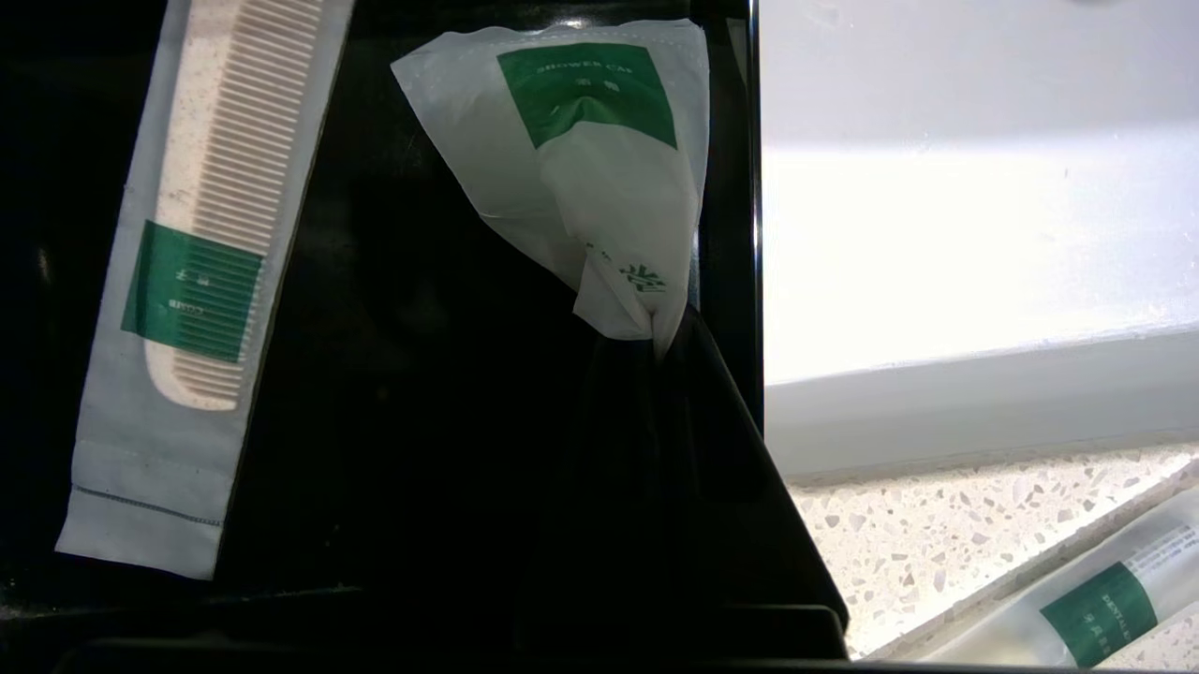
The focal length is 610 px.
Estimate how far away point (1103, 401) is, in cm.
23.3
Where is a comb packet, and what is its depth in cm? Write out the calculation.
Pixel: (196, 272)
Edges: (111, 253), (278, 293)
Size in the image = sqrt((278 - 111)**2 + (293 - 253)**2) = 172 px
Real size ~ 4.0 cm
Depth = focal length * real size / size in the image = 610 * 4.0 / 172 = 14.2 cm
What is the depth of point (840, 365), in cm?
30.5
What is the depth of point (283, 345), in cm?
15.5
